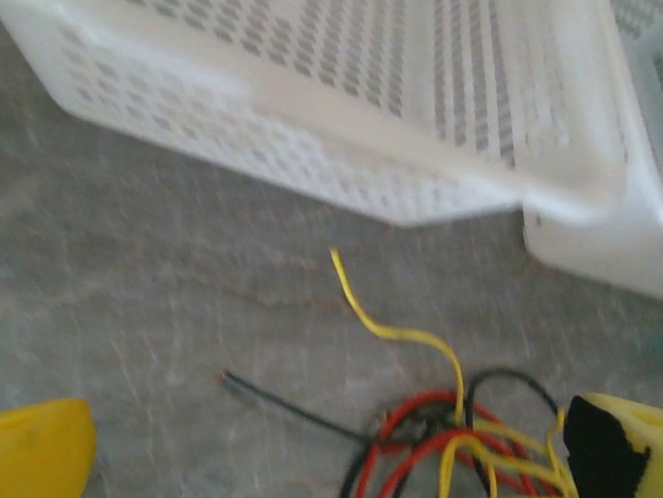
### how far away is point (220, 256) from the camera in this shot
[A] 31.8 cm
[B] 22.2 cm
B

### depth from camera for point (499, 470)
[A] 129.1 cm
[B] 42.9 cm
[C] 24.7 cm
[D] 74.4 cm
C

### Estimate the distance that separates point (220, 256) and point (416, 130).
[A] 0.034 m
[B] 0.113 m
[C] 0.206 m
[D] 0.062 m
B

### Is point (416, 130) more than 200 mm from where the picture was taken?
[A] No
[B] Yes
A

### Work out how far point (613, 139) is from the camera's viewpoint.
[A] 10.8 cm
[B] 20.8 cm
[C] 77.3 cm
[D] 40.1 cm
B

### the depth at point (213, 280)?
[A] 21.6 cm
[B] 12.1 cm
A

